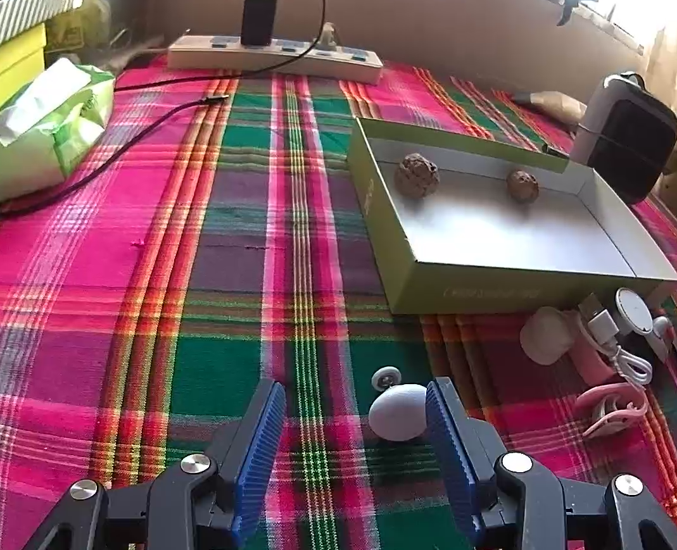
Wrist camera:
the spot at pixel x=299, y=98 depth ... 0.354 meters
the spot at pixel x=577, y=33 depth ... 0.520 meters
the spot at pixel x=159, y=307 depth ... 0.166 meters
